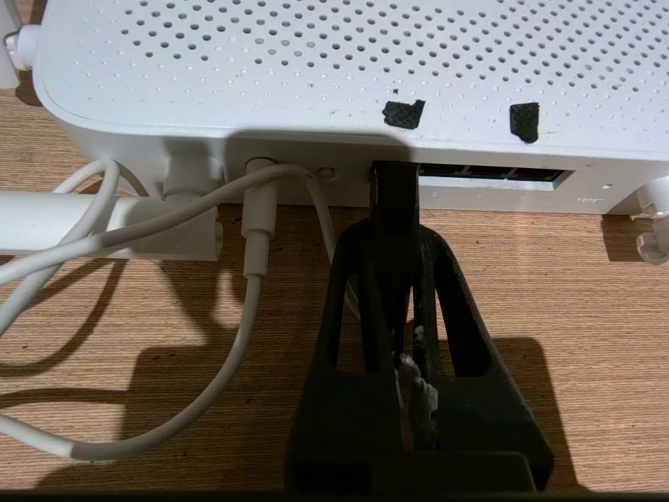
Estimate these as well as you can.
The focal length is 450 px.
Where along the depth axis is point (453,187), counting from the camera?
Around 4.9 in

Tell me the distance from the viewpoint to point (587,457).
Around 4.6 in

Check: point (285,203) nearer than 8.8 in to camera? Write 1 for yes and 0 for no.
1

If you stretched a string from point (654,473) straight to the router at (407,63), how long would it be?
Around 5.0 in

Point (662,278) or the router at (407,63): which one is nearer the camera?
The router at (407,63)

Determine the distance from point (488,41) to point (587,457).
Around 4.5 in

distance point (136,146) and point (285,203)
Around 1.7 in

